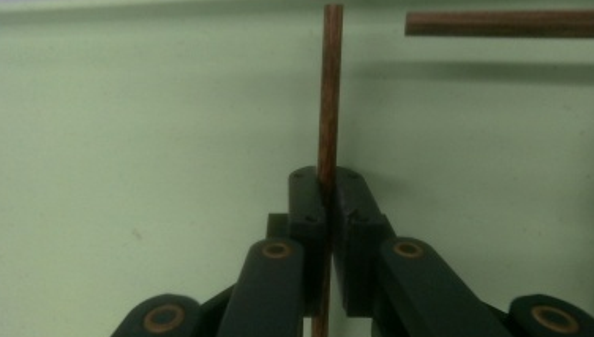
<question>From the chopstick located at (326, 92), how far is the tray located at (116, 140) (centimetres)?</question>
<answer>9.5 centimetres</answer>
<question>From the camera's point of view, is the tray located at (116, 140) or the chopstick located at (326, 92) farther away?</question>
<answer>the tray</answer>
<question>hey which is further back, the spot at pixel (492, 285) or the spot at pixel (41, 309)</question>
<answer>the spot at pixel (41, 309)</answer>
